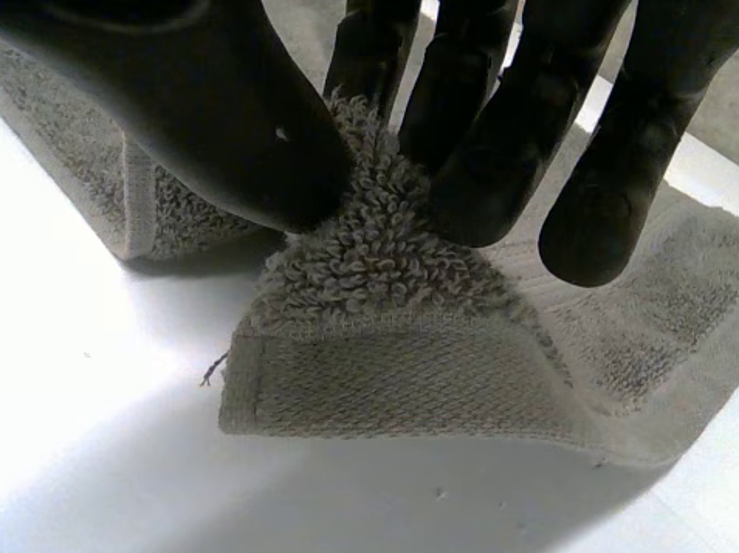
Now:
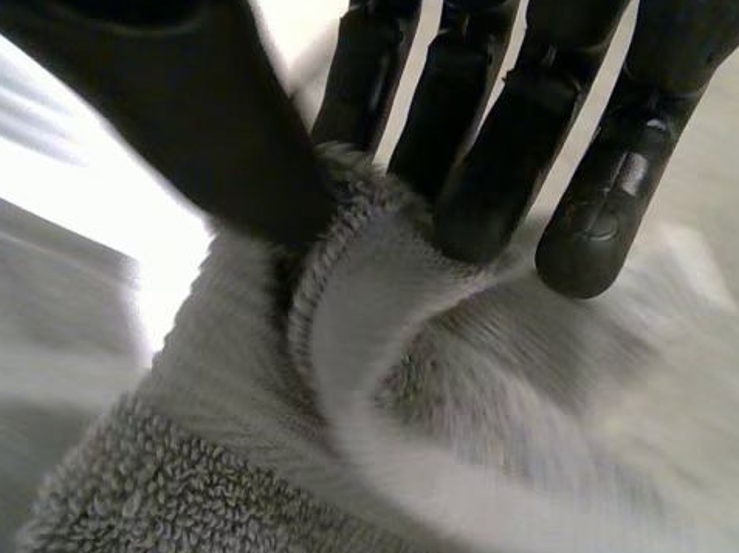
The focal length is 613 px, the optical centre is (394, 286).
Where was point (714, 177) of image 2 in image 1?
out of view
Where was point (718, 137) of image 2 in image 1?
out of view
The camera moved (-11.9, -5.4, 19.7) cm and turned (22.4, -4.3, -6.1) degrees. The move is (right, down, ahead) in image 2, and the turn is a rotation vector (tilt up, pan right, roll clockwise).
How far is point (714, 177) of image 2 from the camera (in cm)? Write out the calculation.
Same point in image 1: out of view, so can't triangulate
Estimated depth ≈ 55.6 cm
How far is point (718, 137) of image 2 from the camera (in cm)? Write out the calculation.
Same point in image 1: out of view, so can't triangulate
Estimated depth ≈ 56.3 cm
